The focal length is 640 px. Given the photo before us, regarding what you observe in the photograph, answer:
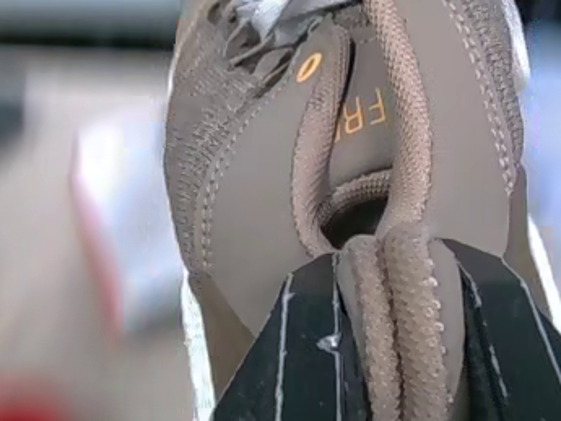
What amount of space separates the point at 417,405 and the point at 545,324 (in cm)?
1.7

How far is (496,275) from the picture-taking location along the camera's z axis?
7.6 centimetres

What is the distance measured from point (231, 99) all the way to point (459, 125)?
0.049 meters

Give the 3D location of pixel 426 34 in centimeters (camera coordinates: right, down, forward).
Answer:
(2.6, -3.1, 11.2)

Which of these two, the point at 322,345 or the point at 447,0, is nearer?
the point at 322,345

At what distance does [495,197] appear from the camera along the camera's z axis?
0.106 m

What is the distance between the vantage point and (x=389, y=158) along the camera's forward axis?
11.0 centimetres

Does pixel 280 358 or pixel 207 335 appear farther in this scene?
pixel 207 335

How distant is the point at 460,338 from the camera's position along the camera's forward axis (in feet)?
0.223

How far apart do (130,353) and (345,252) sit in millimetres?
249

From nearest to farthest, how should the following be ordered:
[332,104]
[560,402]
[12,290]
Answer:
[560,402] → [332,104] → [12,290]

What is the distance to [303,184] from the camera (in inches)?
4.42

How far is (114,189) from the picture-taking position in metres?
0.393

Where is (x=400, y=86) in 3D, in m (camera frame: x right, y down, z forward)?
(0.020, -0.021, 0.106)

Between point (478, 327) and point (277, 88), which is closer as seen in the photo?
point (478, 327)

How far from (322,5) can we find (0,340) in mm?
261

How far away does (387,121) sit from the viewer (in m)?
0.113

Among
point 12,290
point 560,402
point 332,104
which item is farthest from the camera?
point 12,290

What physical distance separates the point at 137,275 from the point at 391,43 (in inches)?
9.95

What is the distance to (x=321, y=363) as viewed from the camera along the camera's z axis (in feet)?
0.209

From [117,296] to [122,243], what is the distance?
0.037 metres

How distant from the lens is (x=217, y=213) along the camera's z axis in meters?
0.120

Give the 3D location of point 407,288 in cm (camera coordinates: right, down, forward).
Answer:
(1.4, 0.9, 7.1)
